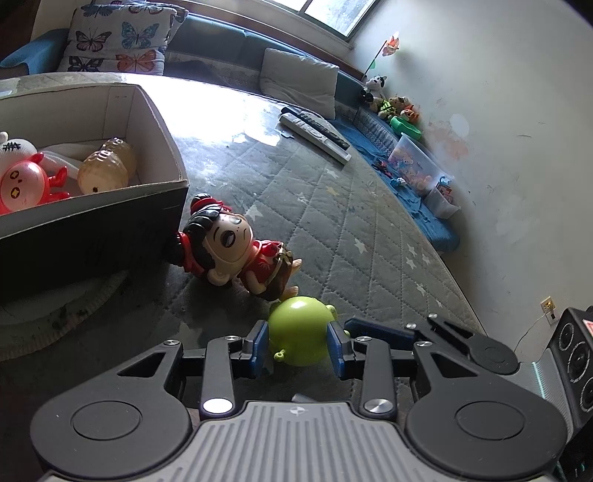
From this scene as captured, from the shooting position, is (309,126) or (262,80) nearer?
(309,126)

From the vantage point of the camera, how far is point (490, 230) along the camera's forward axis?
5.058 ft

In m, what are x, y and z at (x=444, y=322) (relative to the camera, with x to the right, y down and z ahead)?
(0.114, 0.048, 0.191)

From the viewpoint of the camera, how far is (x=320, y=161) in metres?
0.460

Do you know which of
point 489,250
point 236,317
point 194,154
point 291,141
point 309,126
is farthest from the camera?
point 489,250

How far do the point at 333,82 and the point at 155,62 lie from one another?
4.237ft

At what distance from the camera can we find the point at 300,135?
1.620 ft

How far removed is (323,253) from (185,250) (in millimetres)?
169

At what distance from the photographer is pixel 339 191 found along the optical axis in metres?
0.419

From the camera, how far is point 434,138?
5.935 ft

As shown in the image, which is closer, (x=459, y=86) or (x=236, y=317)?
(x=236, y=317)

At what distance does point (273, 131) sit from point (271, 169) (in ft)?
0.461

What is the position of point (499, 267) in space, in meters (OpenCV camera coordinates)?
(1.357, 0.046, 1.505)

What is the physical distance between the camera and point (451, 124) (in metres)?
1.676

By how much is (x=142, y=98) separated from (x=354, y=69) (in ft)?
8.931

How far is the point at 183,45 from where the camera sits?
118.8 cm

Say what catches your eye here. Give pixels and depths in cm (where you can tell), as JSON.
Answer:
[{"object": "plain grey cushion", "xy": [300, 81], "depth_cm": 162.8}, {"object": "big-headed doll", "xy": [237, 256], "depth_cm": 18.2}, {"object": "quilted grey table cover", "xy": [333, 222], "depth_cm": 35.0}, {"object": "green round toy", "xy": [300, 329], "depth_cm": 15.7}, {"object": "red-and-pink round toy", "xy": [22, 185]}, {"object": "butterfly-print cushion", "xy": [118, 41]}]

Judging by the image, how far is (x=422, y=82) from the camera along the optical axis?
1.779 meters
